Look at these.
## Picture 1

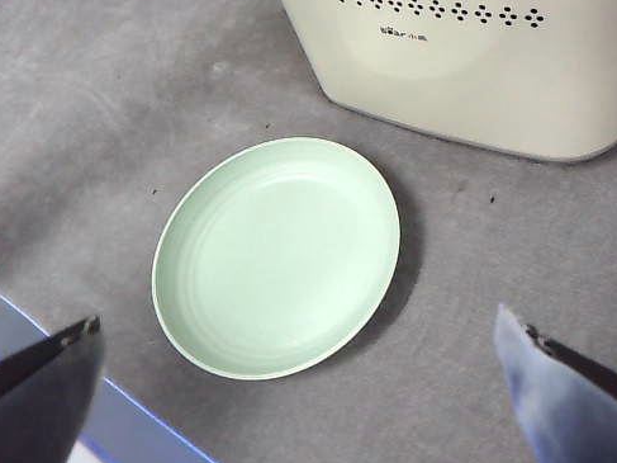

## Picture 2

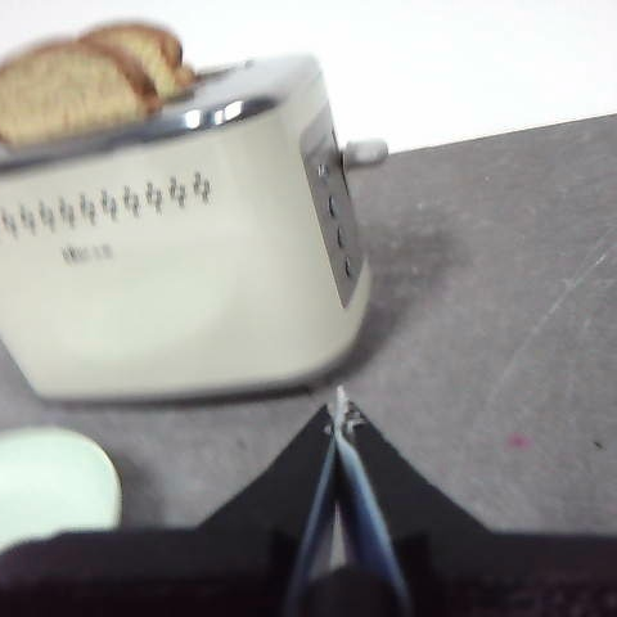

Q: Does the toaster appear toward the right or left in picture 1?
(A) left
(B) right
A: B
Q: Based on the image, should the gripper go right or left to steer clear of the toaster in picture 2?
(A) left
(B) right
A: B
